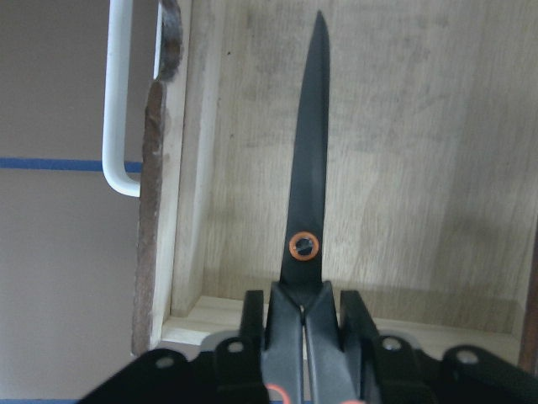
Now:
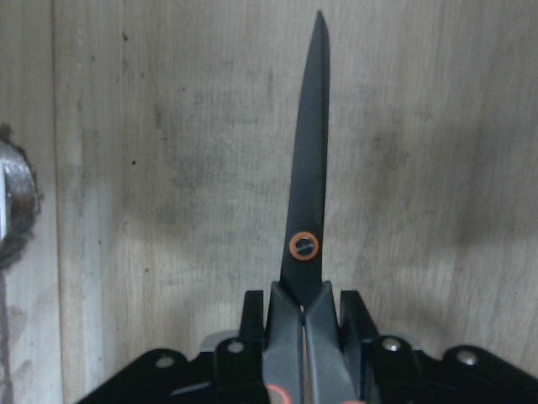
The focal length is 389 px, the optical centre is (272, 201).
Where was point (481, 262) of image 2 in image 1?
[481, 137]
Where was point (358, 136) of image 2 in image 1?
[393, 37]
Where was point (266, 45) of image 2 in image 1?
out of view
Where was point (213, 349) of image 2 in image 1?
on the gripper
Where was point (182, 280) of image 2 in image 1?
[258, 142]
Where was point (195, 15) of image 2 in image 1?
out of view
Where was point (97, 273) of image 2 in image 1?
[205, 120]
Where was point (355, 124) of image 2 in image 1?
[391, 28]
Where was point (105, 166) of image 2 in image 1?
[214, 46]
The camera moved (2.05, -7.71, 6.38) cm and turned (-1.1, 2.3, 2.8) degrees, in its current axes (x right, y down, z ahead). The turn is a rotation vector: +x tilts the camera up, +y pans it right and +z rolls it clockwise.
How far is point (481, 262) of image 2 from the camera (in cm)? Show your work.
Match in image 1: (481, 137)
Lens distortion: small
With the camera's turn undone = (481, 137) rotated by (1.1, -2.3, -2.8) degrees = (459, 121)
Shift in y = 121 - 262 = -141 px
Pixels from centre = 121 - 201 = -80 px
Depth = (focal length · move down - pixels from centre · move ahead) / shift = (389 · (-7.71) - (-80) · 6.38) / (-141) = (-2999.19 - (-510.4)) / (-141) = -2488.79 / (-141) = 17.7 cm
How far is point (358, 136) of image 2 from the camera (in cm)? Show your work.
Match in image 1: (393, 37)
Lens distortion: small
With the camera's turn undone = (393, 37) rotated by (1.1, -2.3, -2.8) degrees = (369, 25)
Shift in y = 25 - 136 = -111 px
Pixels from centre = 25 - 201 = -176 px
Depth = (focal length · move down - pixels from centre · move ahead) / shift = (389 · (-7.71) - (-176) · 6.38) / (-111) = (-2999.19 - (-1122.88)) / (-111) = -1876.31 / (-111) = 16.9 cm
